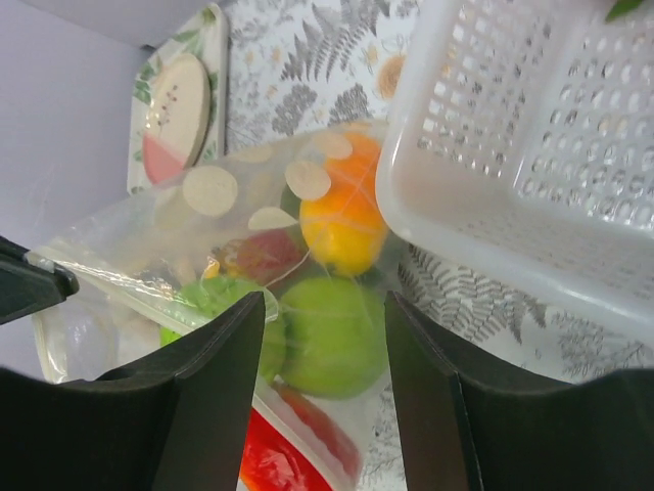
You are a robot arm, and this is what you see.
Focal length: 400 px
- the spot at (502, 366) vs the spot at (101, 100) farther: The spot at (101, 100)
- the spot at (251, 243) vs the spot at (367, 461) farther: The spot at (367, 461)
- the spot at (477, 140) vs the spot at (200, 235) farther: The spot at (477, 140)
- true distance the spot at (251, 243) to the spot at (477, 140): 154 millimetres
